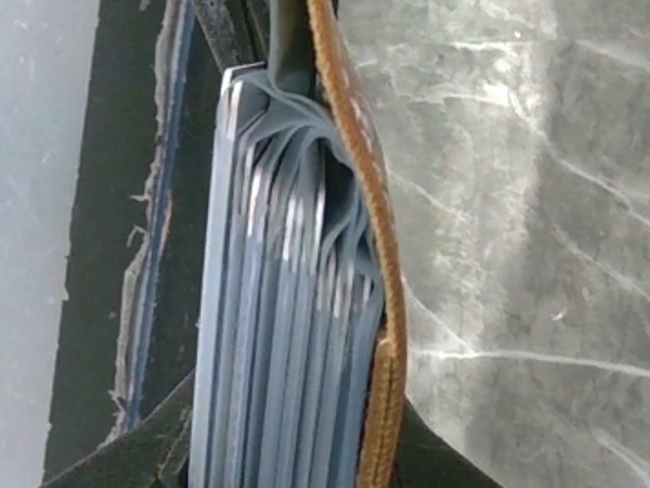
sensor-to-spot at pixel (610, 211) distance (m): 0.193
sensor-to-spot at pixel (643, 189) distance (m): 0.189
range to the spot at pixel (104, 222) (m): 0.316
